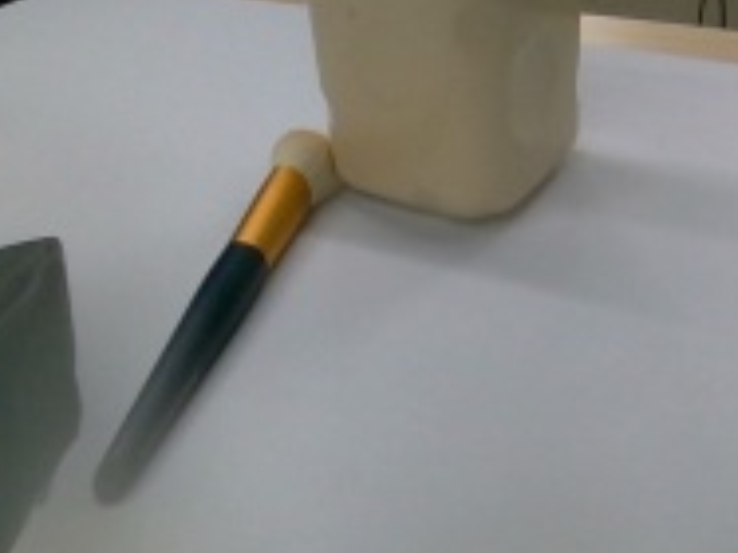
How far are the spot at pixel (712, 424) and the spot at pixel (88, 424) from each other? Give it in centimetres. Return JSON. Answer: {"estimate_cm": 17.4}
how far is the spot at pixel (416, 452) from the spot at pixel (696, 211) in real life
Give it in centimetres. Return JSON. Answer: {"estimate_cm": 14.9}
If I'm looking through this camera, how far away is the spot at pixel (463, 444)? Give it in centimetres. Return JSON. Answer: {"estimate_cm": 23.1}
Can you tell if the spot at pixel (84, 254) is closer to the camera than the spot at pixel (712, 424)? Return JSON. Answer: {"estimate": false}
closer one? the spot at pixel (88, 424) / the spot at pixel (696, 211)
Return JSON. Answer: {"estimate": "spot at pixel (88, 424)"}
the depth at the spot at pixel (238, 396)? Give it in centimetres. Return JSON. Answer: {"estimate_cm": 25.8}
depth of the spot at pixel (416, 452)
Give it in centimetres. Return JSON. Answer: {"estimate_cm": 23.1}
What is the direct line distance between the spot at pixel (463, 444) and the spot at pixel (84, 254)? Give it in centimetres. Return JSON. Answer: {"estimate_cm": 17.8}
